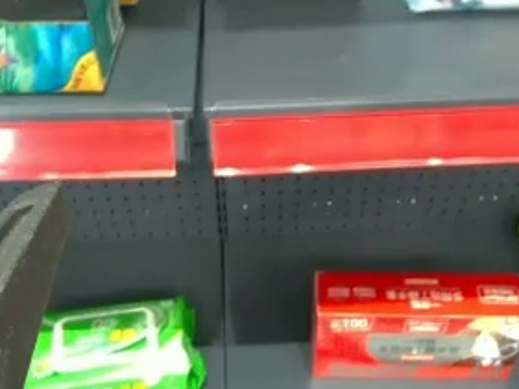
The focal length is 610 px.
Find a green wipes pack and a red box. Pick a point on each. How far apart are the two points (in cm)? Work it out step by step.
Green wipes pack: at (120, 358), depth ≈ 68.4 cm
Red box: at (423, 323), depth ≈ 65.9 cm
Offset across the image ≈ 33.8 cm
Depth offset = 68.4 - 65.9 = 2.5 cm
Distance = √(offset across the image² + depth offset²) = √(33.8² + 2.5²) = 33.9 cm
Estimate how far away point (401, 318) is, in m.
0.653
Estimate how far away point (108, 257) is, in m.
0.910
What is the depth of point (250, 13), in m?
0.537
